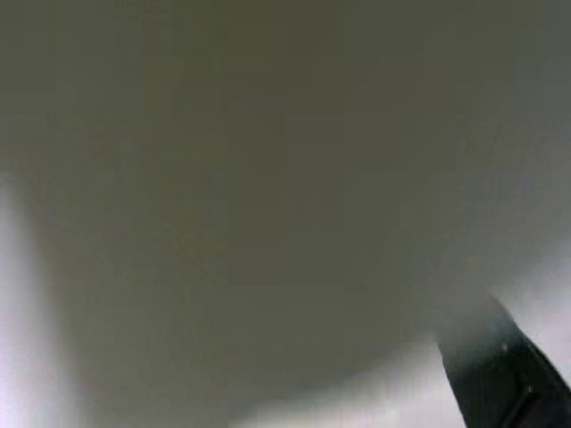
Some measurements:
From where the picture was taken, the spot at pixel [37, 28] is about 9 centimetres away.
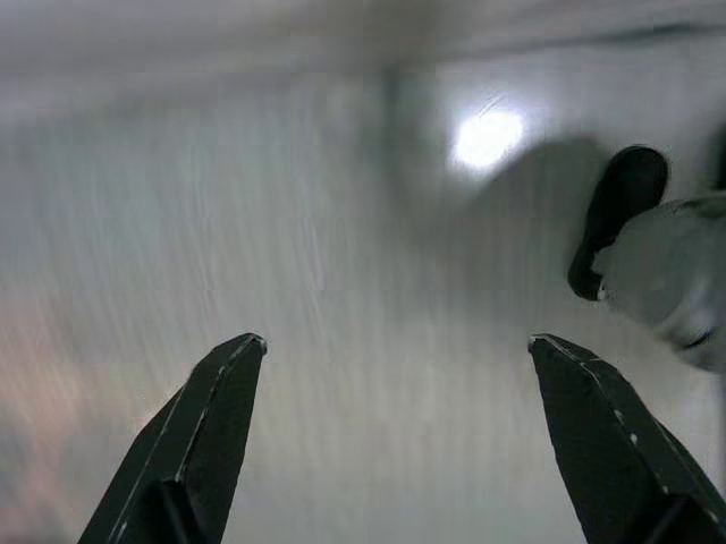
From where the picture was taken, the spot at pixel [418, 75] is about 55 centimetres away.
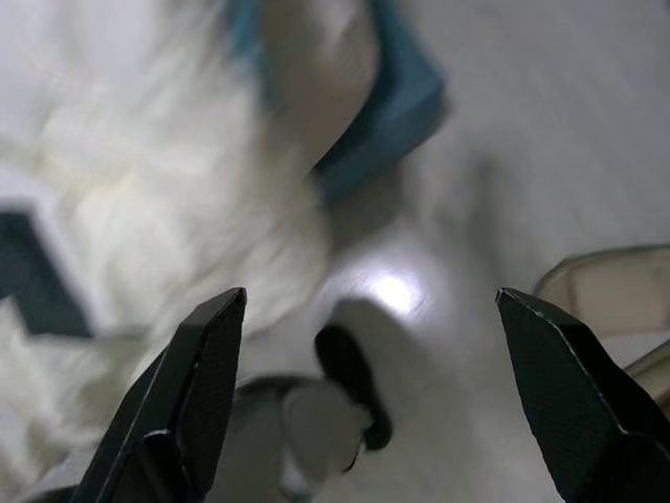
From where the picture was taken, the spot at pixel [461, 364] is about 61 centimetres away.
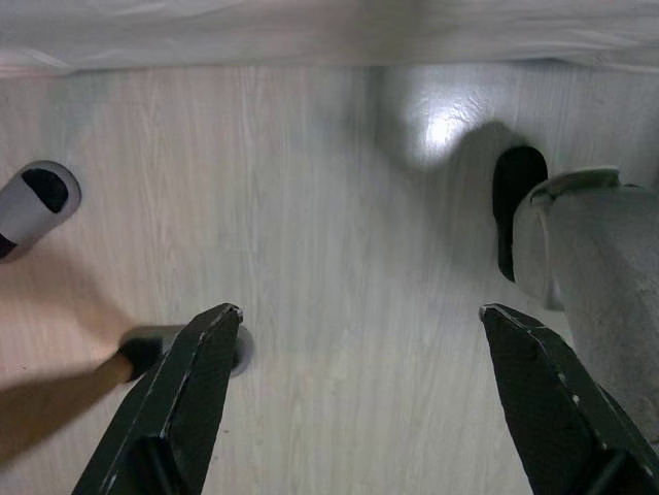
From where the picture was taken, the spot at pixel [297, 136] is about 60 centimetres away.
